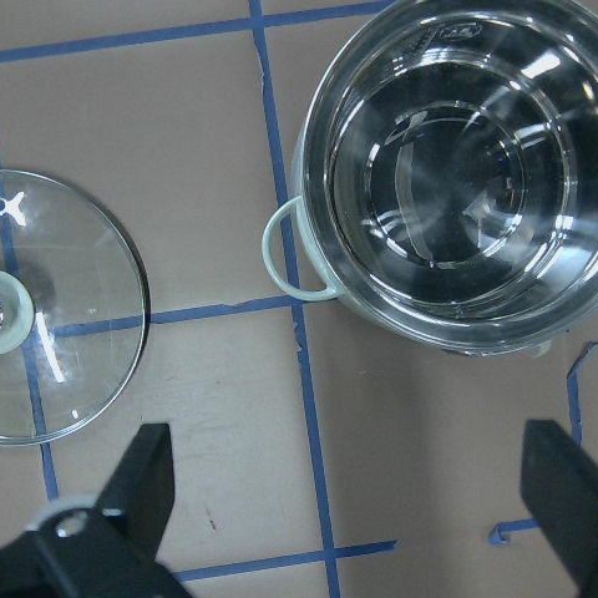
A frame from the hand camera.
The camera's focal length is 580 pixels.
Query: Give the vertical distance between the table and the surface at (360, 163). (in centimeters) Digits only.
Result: 4.7
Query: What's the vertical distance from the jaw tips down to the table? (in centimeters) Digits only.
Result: 35.4
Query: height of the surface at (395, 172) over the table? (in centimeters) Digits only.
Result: 3.8
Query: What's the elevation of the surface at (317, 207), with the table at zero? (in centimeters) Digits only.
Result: 12.9
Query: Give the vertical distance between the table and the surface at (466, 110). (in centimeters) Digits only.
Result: 4.6
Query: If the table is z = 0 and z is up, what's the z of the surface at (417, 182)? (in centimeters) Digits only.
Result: 3.9
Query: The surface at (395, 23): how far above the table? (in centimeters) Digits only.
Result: 12.9
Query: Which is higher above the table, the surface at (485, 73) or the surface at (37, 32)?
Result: surface at (485, 73)
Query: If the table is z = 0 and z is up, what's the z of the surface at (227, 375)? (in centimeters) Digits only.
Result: 0.0
